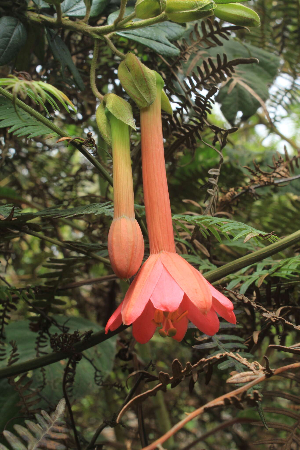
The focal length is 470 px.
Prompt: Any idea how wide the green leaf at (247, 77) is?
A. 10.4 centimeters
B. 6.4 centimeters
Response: B

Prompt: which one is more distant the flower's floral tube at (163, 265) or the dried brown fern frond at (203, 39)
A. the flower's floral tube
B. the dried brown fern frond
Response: B

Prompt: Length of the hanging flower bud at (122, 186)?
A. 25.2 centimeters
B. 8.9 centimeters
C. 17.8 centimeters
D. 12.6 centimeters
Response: B

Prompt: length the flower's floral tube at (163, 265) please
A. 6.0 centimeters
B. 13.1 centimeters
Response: B

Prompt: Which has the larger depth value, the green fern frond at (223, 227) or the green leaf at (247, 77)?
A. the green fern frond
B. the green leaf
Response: B

